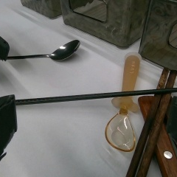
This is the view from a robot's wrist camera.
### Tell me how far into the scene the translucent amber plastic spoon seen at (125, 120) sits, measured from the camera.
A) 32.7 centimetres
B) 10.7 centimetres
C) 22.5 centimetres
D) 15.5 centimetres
D

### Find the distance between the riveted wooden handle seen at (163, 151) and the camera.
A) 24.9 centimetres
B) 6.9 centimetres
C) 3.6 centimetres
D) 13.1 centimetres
D

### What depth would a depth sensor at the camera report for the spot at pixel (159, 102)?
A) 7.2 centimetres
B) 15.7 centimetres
B

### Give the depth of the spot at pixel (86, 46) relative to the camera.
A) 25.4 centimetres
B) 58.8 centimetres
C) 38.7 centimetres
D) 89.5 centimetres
A

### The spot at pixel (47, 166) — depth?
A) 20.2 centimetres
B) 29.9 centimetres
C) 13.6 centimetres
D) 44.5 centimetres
C

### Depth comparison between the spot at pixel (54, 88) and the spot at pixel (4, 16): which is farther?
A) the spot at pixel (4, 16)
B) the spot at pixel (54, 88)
A

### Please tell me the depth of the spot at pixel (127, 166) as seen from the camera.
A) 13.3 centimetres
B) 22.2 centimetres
A

